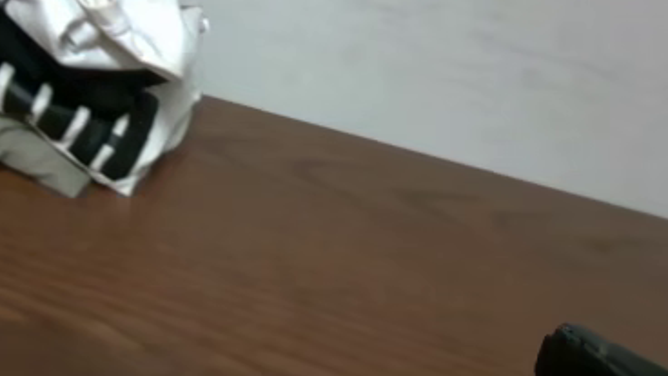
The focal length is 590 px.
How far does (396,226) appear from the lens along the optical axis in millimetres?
525

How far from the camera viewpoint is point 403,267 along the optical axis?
476 millimetres

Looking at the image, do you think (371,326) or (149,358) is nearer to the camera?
(149,358)

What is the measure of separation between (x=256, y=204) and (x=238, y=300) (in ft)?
0.37

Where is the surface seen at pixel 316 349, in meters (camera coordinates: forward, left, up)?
(0.373, 0.012, -0.099)

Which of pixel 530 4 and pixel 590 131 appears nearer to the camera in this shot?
pixel 530 4

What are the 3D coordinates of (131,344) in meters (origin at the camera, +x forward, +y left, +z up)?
(0.327, 0.114, -0.088)

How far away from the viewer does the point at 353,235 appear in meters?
0.49

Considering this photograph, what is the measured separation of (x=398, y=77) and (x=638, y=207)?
0.33 m

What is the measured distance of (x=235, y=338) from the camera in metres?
0.36

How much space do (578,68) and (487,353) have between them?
0.34 metres

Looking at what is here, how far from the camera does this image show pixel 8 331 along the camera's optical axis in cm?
30.3

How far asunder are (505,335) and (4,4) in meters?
0.41

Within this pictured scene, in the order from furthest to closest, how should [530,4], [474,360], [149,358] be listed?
[530,4], [474,360], [149,358]

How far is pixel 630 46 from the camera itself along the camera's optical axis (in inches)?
24.33

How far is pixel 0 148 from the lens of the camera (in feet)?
1.28

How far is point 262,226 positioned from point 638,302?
0.34m

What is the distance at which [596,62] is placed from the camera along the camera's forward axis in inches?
24.60

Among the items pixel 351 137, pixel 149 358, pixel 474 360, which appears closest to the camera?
pixel 149 358

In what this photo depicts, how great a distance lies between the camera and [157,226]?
0.42 metres

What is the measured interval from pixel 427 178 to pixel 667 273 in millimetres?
244

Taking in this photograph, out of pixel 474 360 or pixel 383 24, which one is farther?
pixel 383 24

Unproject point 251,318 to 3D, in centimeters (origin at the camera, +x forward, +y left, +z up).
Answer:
(37.5, 5.3, -8.2)
